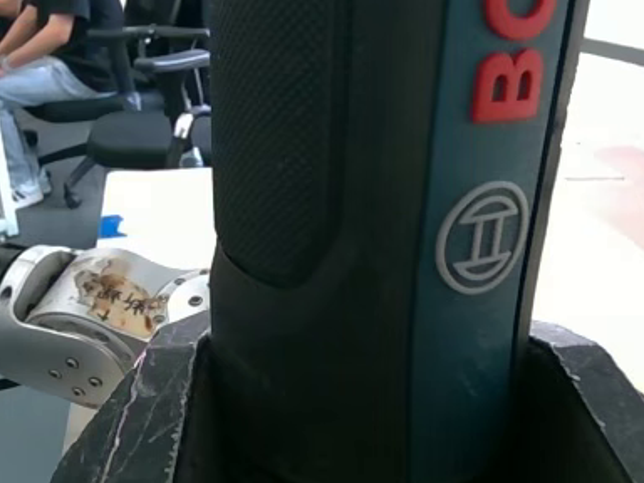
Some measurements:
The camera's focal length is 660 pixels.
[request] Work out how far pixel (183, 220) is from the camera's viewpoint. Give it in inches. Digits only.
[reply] 20.7
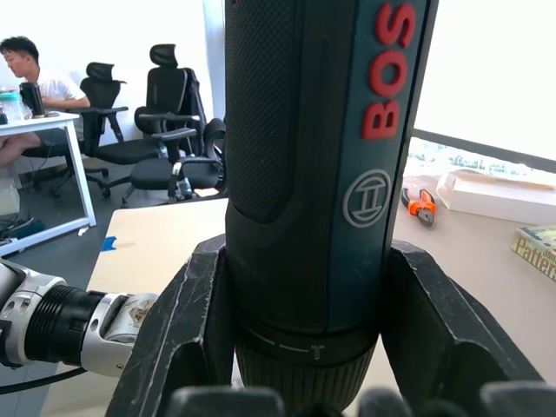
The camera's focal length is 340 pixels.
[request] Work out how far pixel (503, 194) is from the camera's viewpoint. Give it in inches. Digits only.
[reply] 22.2
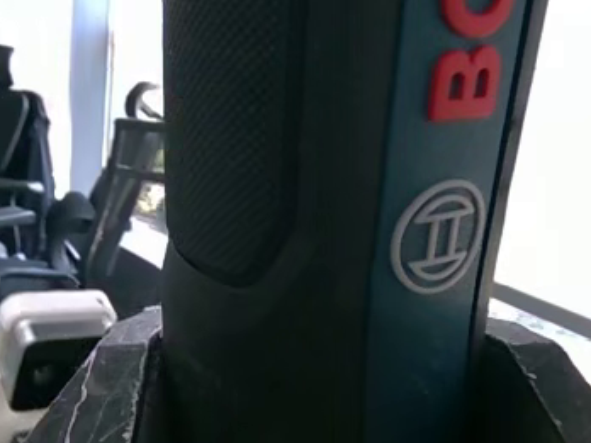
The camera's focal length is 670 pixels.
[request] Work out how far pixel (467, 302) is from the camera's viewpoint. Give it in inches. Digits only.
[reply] 2.6
